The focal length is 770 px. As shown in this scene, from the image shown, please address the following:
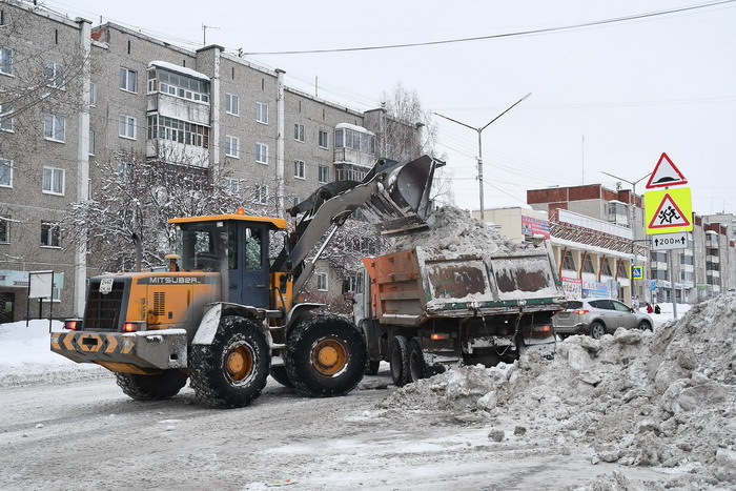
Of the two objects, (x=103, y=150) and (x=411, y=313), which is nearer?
(x=411, y=313)

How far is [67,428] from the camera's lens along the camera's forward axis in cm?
953

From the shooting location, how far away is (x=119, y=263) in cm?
3238

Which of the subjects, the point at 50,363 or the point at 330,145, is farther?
the point at 330,145

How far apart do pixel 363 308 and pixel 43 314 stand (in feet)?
86.6

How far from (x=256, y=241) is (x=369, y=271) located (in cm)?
320

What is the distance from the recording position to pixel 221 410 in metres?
10.9

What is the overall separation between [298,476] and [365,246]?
1435 inches

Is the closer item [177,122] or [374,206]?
[374,206]

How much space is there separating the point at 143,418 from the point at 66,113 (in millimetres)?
30684

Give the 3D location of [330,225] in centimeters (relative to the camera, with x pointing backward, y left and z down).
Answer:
(-1291, 62, -33)

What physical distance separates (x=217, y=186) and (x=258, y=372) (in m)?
22.2

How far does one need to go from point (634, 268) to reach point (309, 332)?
2574 centimetres

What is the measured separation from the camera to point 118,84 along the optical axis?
40625 mm

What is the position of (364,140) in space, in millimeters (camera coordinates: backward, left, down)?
(-55969, 266, -7609)

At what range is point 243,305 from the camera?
1163cm

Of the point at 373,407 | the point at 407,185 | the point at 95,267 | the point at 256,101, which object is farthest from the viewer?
the point at 256,101

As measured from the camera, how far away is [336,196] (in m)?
13.0

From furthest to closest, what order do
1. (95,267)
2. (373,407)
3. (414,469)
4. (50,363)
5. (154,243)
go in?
(95,267)
(154,243)
(50,363)
(373,407)
(414,469)

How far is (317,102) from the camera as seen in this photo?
179 feet

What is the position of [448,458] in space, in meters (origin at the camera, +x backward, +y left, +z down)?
(-7.16, -0.75, 1.98)

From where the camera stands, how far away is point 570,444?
7.61m

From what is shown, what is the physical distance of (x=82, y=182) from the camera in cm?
3881
